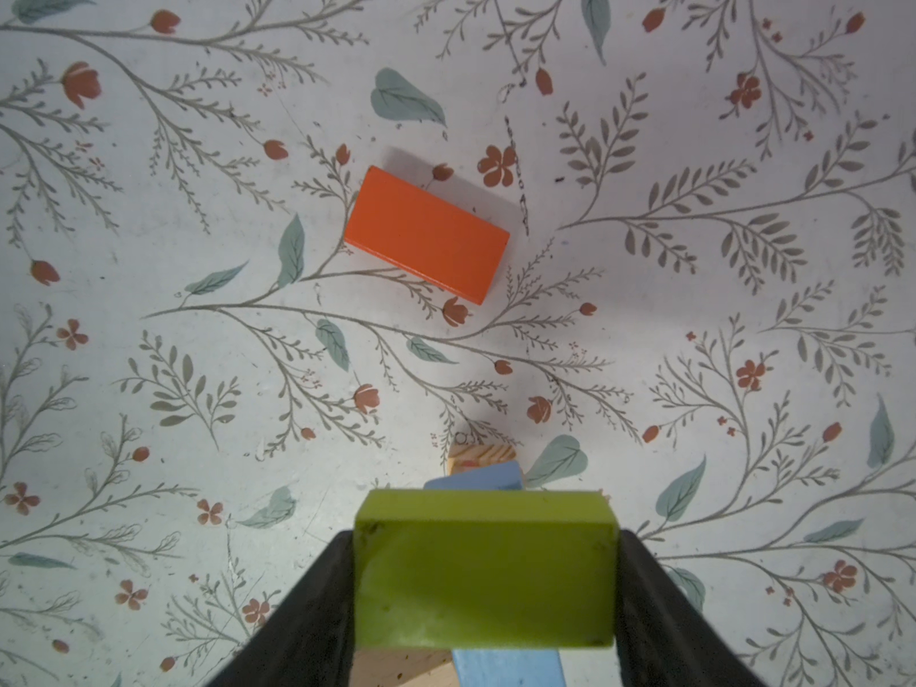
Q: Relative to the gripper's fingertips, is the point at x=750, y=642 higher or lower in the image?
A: lower
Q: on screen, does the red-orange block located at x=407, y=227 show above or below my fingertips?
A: above
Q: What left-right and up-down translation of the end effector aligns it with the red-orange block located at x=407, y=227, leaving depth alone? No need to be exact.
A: left: 3 cm, then up: 5 cm
